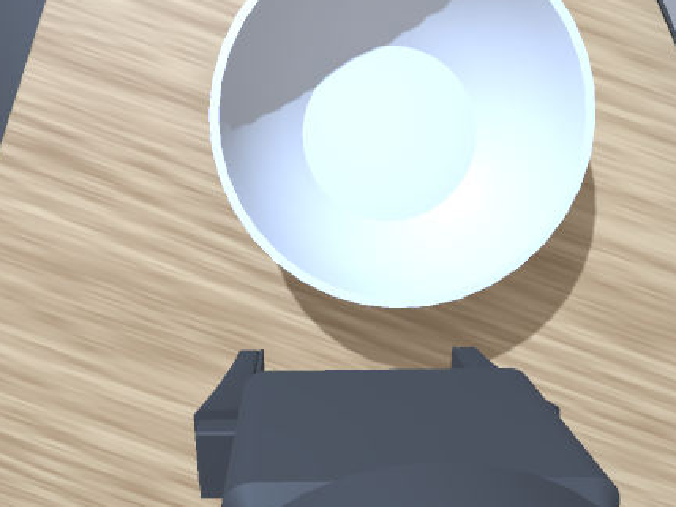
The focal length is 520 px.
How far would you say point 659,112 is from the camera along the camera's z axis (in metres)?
0.206

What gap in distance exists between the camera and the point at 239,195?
17.0 centimetres

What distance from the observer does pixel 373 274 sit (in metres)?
0.184

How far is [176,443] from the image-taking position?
0.674 ft

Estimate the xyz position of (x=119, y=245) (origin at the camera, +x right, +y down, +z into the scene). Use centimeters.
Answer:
(-8.6, -0.3, 20.2)

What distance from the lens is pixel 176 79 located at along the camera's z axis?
200 mm

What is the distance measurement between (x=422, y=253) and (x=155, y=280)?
103 mm

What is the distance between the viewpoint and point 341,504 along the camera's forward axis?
0.220 ft

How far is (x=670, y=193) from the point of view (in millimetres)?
207

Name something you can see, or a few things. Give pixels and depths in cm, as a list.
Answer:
- bowl (401, 112): 19.9 cm

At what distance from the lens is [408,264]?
18.8 cm

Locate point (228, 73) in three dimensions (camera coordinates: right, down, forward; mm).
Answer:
(-36, -58, 169)
